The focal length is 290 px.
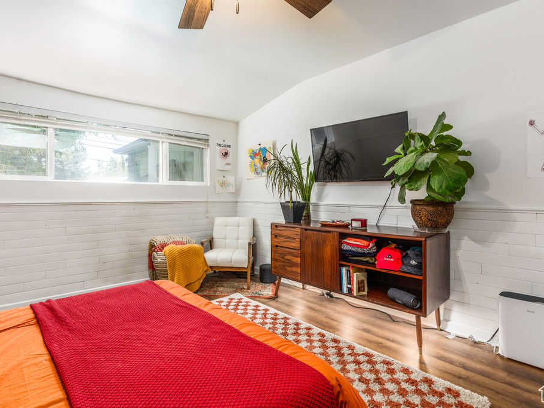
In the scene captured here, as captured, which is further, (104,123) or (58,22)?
(104,123)

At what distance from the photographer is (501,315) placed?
7.20 feet

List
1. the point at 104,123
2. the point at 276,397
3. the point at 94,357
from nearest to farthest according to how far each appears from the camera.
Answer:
the point at 276,397
the point at 94,357
the point at 104,123

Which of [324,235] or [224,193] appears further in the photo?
[224,193]

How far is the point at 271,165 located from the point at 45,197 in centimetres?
266

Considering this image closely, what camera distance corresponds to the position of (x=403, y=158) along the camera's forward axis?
7.63 ft

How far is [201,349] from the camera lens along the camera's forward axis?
3.72 ft

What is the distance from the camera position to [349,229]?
2.72 m

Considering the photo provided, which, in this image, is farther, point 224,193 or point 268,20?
point 224,193

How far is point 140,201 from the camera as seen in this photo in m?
3.76

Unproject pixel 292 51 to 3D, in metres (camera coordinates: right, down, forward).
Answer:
(0.21, -1.59, 2.98)

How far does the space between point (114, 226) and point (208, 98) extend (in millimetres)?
2094

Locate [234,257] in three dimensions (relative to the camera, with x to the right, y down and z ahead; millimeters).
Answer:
(-487, 689, 3680)

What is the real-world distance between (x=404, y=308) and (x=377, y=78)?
2.25 metres

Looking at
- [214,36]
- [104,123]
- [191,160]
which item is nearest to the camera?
[214,36]

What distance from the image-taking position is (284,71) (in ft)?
11.2

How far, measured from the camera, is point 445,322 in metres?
2.58

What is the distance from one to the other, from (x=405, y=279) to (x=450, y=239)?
1.77 ft

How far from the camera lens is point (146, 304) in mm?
1592

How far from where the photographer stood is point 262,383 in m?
0.94

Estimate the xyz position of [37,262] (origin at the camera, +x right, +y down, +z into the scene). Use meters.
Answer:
(-2.55, 0.63, 2.97)

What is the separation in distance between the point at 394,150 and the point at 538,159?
993mm

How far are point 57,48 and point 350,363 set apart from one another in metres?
3.63
